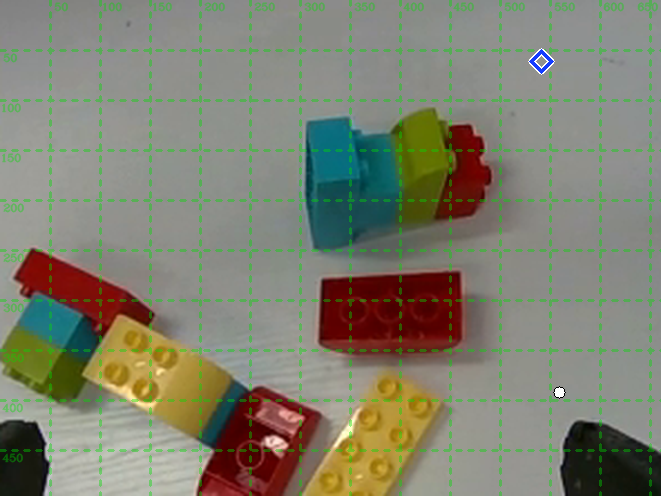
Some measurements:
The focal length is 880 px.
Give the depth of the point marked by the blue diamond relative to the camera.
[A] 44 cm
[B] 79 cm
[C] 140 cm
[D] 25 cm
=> A
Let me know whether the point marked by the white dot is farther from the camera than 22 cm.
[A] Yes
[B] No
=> A
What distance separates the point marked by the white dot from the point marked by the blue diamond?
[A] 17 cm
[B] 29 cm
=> A
